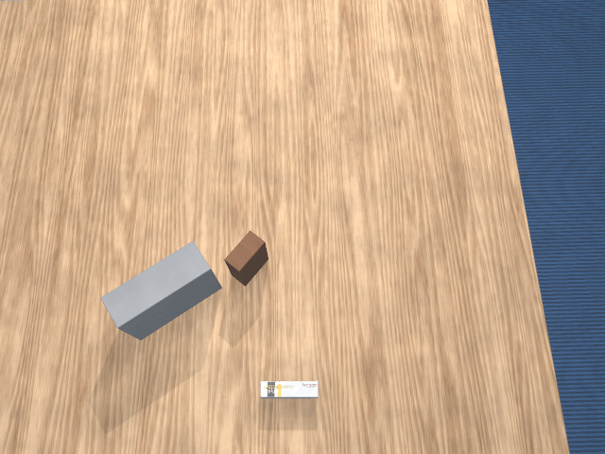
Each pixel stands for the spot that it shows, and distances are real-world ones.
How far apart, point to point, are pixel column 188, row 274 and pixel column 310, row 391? 240 millimetres
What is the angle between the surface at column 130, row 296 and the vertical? 90 deg
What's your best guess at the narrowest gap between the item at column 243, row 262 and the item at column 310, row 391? 151 millimetres
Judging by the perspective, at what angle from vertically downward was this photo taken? 20 deg
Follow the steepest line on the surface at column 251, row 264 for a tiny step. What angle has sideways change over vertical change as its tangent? 1 deg
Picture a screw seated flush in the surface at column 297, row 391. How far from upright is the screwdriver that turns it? 0 deg
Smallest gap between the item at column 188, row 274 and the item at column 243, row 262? 23 millimetres
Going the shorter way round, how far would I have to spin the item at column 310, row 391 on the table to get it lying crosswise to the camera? 0 deg
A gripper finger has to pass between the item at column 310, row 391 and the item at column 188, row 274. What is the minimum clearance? 158 millimetres
